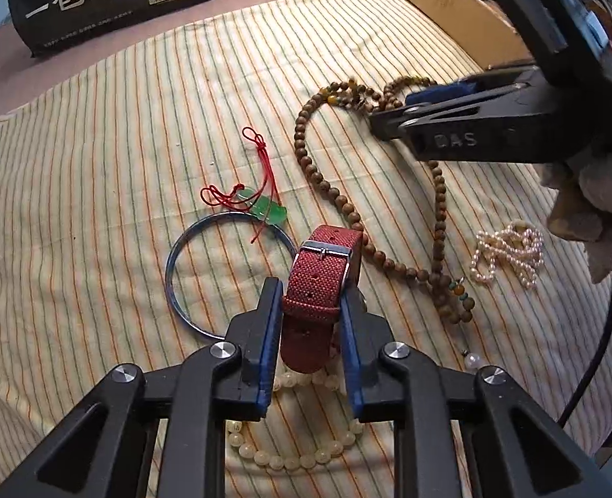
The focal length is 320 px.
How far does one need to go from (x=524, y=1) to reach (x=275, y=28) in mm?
230

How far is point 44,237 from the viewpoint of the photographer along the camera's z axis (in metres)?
0.16

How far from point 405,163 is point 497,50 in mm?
153

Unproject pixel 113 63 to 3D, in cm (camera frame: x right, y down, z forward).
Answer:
(-17.1, -15.6, 21.2)

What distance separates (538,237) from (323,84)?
7.55 inches

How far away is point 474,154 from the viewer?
0.11 meters

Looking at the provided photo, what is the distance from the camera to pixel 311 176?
0.601ft

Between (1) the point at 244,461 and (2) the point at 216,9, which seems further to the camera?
(2) the point at 216,9

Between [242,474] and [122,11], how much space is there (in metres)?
0.40

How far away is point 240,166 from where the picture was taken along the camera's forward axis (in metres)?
0.19

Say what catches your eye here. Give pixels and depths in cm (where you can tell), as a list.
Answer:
- pale bead bracelet (296, 453)
- striped cloth (70, 191): 17.1 cm
- blue bangle (180, 264)
- red woven watch strap (319, 280): 10.8 cm
- pearl strand (510, 253)

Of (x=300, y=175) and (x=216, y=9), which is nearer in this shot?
(x=300, y=175)

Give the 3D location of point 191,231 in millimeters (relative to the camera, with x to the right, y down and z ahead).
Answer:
(-63, -8, 170)

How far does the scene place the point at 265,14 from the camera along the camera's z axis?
0.24 meters

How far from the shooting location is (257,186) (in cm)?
18.1

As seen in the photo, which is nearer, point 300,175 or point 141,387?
point 141,387

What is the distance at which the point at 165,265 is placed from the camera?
0.16 m

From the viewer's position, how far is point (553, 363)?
0.16 m
